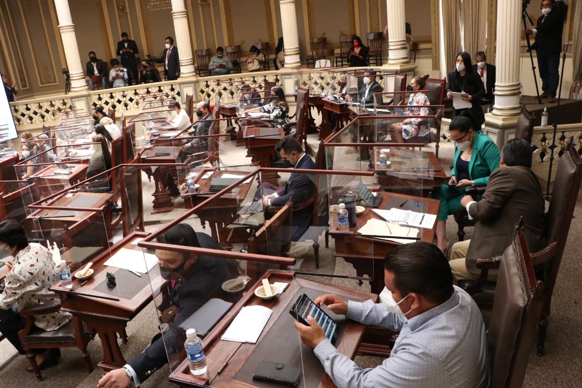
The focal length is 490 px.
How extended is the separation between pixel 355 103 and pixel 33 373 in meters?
5.78

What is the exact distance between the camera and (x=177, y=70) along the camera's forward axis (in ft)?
42.7

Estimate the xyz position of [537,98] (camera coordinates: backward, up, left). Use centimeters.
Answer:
(-745, 144, -374)

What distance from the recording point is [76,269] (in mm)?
3379

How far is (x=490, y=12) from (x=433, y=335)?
8.63 meters

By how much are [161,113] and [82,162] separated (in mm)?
2574

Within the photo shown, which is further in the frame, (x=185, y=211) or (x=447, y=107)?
(x=447, y=107)

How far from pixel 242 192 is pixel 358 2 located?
37.4ft

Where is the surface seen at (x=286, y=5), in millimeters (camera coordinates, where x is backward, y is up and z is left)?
(-10992, 4206, 107)

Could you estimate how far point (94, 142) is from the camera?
6.03m

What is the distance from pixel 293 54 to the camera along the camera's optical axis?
1141 cm

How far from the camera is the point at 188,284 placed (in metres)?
2.23

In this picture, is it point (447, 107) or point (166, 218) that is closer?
point (166, 218)

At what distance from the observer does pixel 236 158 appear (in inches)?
225

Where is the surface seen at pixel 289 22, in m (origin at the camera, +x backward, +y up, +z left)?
(-11.16, 3.88, 0.03)

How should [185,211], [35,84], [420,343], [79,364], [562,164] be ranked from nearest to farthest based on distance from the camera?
[420,343]
[562,164]
[79,364]
[185,211]
[35,84]

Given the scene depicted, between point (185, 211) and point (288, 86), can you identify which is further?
point (288, 86)

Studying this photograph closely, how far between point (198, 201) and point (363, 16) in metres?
10.5

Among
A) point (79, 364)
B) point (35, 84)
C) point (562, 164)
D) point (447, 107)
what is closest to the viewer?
point (562, 164)

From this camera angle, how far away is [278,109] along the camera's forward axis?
8305 millimetres

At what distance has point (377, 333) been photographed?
9.90ft

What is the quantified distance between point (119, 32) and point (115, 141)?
10.8 metres

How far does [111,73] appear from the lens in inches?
516
